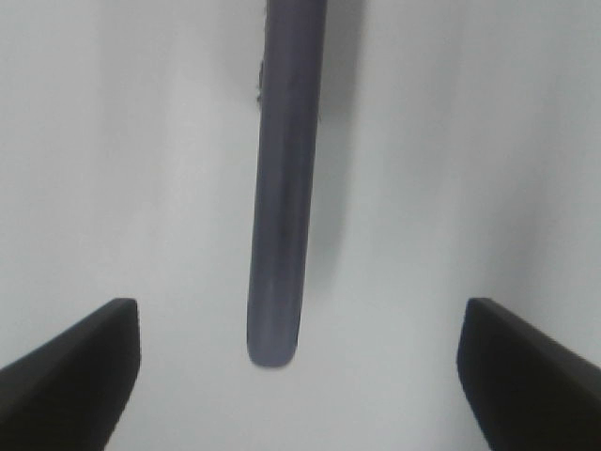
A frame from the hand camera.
From the hand camera's perspective, the brush handle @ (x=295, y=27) is offset from the gripper centerline by 73 mm up.
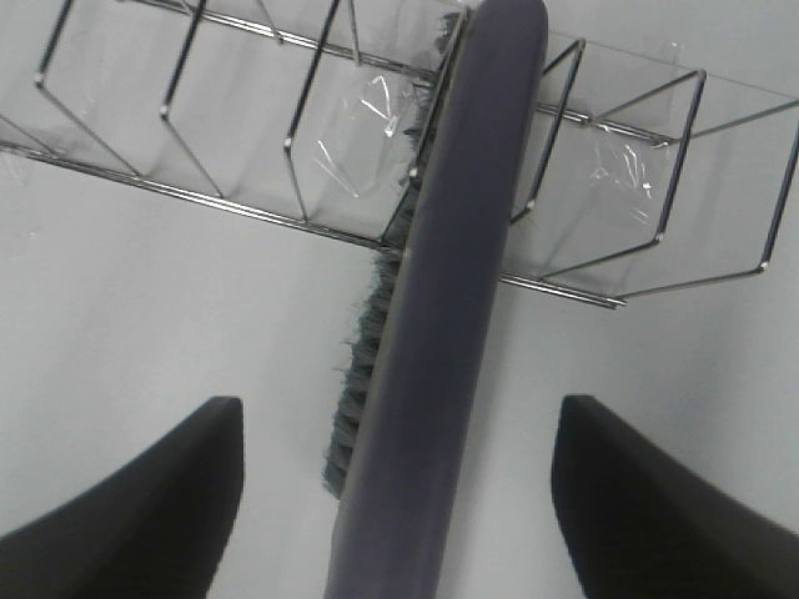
From the hand camera's perspective, the brush handle @ (x=390, y=537) is offset from the gripper centerline by 51 mm down.
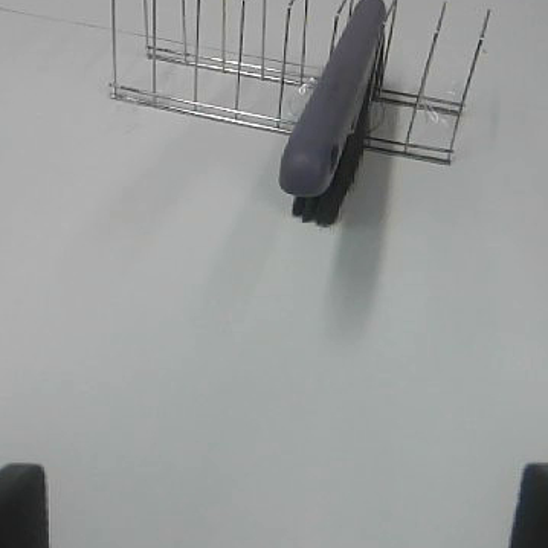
From the hand camera's perspective, the brush handle is offset from the gripper centerline by 8 mm up.
